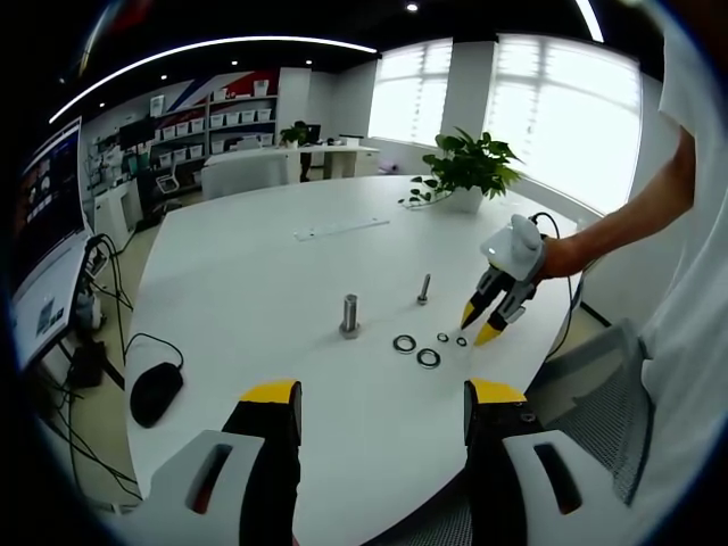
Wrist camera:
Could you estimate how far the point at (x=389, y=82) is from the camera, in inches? 126.7 inches
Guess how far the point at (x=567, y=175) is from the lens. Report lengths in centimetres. 182.3 centimetres
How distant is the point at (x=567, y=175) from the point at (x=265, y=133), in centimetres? 490.2 centimetres
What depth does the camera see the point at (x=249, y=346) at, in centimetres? 31.2 centimetres
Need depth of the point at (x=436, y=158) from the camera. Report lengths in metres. 0.899 metres
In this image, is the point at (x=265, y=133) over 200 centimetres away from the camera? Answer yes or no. Yes
